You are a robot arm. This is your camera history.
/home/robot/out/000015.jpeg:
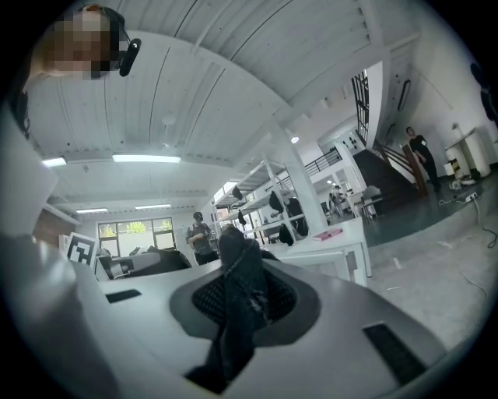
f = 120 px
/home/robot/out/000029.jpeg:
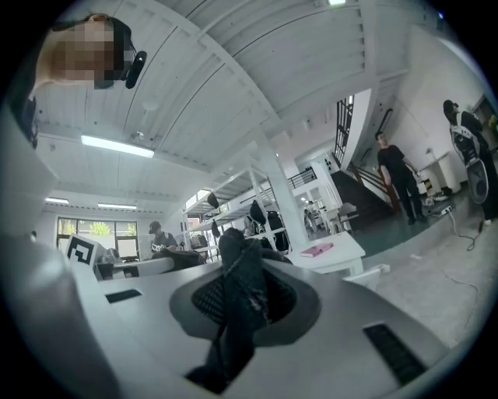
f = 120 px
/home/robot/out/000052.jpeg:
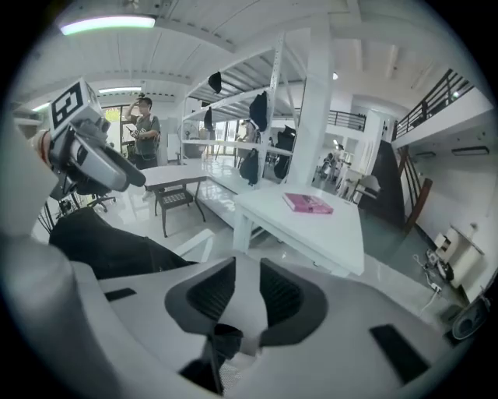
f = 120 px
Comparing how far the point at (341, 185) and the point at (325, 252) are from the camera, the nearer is the point at (325, 252).
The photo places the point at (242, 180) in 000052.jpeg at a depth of 1.4 meters.
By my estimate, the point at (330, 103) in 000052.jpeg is 0.9 meters from the camera.
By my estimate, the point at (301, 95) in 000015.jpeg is 1.5 meters from the camera.
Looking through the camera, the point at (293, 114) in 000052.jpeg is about 0.9 meters away.
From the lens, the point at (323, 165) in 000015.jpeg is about 6.7 meters away.
